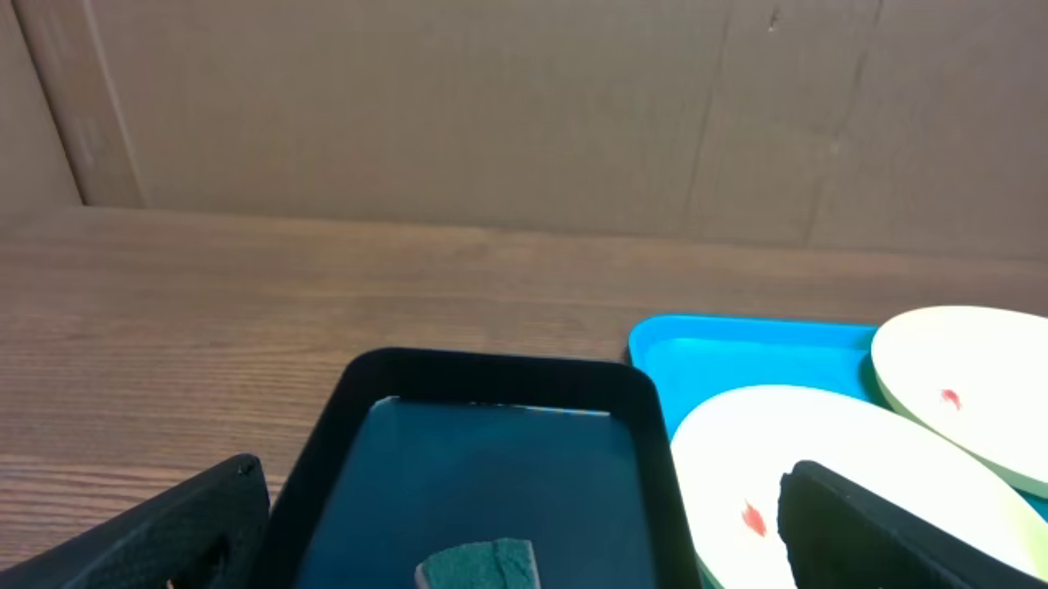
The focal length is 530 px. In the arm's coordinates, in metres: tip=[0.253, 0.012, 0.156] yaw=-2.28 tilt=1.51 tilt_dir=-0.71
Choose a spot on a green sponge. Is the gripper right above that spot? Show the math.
Green sponge: at (485, 565)
Where the gripper would land: below the image
Error right in the image ≈ -0.009 m
Error up in the image ≈ 0.072 m
Image right, in the arm's axes = (cos(yaw), sin(yaw)) = (cos(-2.28), sin(-2.28)) = (-0.651, -0.759)
Image up, in the arm's axes = (-sin(yaw), cos(yaw)) = (0.759, -0.651)
Move = error right * image right + error up * image up = -0.009 * (-0.651, -0.759) + 0.072 * (0.759, -0.651) = (0.061, -0.040) m
Target = tip + move = (0.253, 0.012) + (0.061, -0.040) = (0.314, -0.028) m
Distance to move = sqrt(0.061^2 + (-0.040)^2) = 0.073 m
Lined up (within 0.02 m)? 0.073 >= 0.02, so no
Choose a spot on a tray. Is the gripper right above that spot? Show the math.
Tray: at (708, 354)
Where the gripper would land: below the image
Error right in the image ≈ 0.151 m
Error up in the image ≈ 0.272 m
Image right, in the arm's axes = (cos(yaw), sin(yaw)) = (cos(-2.28), sin(-2.28)) = (-0.651, -0.759)
Image up, in the arm's axes = (-sin(yaw), cos(yaw)) = (0.759, -0.651)
Move = error right * image right + error up * image up = 0.151 * (-0.651, -0.759) + 0.272 * (0.759, -0.651) = (0.108, -0.292) m
Target = tip + move = (0.253, 0.012) + (0.108, -0.292) = (0.361, -0.280) m
Distance to move = sqrt(0.108^2 + (-0.292)^2) = 0.311 m
Lined up (within 0.02 m)? 0.311 >= 0.02, so no
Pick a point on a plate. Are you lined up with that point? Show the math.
Plate: at (762, 427)
Where the gripper would land: below the image
Error right in the image ≈ 0.155 m
Error up in the image ≈ 0.178 m
Image right, in the arm's axes = (cos(yaw), sin(yaw)) = (cos(-2.28), sin(-2.28)) = (-0.651, -0.759)
Image up, in the arm's axes = (-sin(yaw), cos(yaw)) = (0.759, -0.651)
Move = error right * image right + error up * image up = 0.155 * (-0.651, -0.759) + 0.178 * (0.759, -0.651) = (0.034, -0.234) m
Target = tip + move = (0.253, 0.012) + (0.034, -0.234) = (0.287, -0.222) m
Distance to move = sqrt(0.034^2 + (-0.234)^2) = 0.236 m
Lined up (within 0.02 m)? 0.236 >= 0.02, so no
